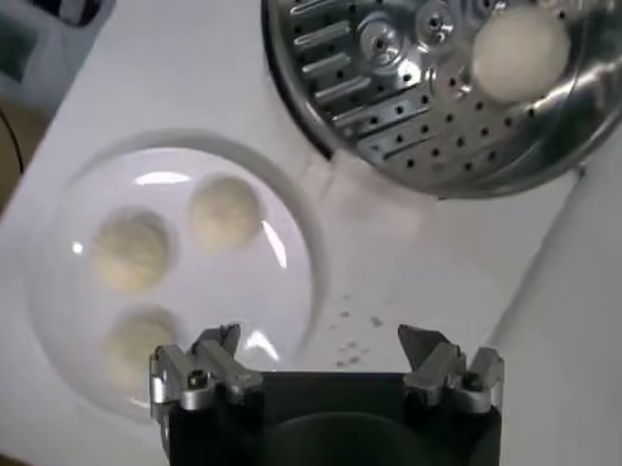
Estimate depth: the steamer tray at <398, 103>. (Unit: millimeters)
360 millimeters.
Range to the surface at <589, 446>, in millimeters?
580 millimeters.
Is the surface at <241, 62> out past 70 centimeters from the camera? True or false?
False.
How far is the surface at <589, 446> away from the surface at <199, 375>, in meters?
0.647 meters.
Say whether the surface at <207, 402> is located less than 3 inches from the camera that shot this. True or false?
False.
